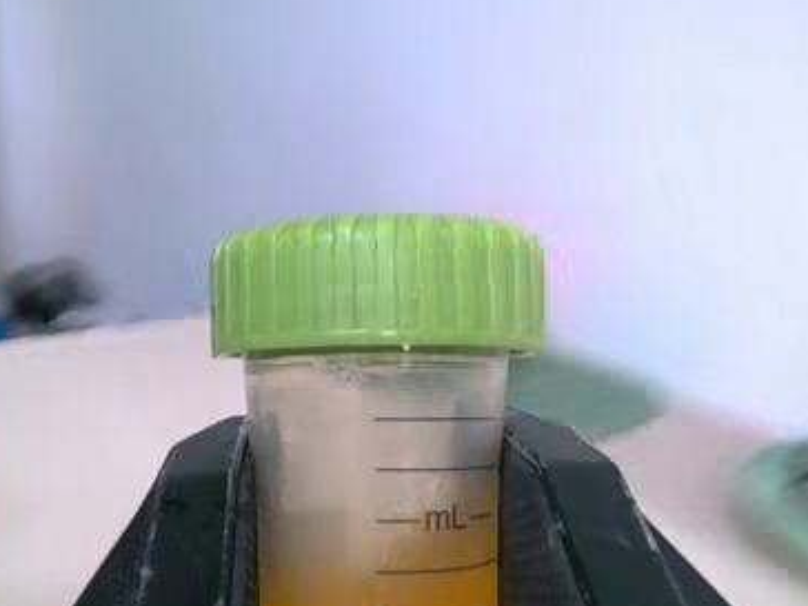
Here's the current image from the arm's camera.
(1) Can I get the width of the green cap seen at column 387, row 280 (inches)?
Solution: roughly 0.5 in
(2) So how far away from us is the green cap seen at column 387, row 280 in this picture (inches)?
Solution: Somewhere near 3.2 in.
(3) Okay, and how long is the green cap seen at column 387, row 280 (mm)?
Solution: Maybe 34 mm.
